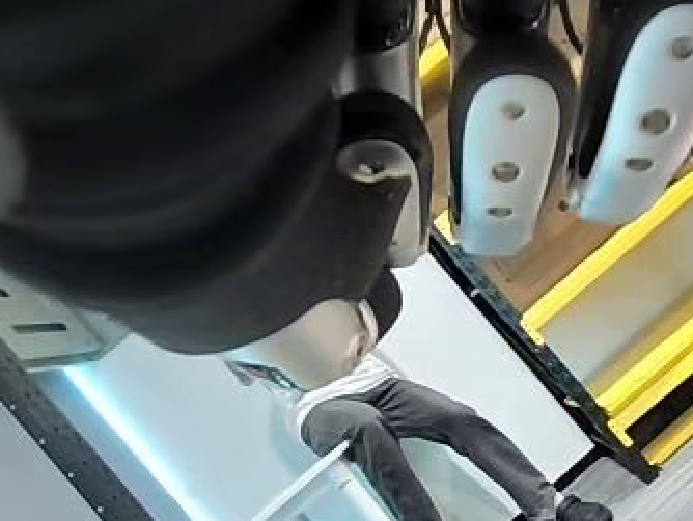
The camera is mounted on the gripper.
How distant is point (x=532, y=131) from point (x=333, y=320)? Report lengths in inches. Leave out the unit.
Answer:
1.8
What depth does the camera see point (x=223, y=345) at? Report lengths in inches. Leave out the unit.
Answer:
4.0
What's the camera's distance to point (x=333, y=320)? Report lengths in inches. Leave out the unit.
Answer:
4.2
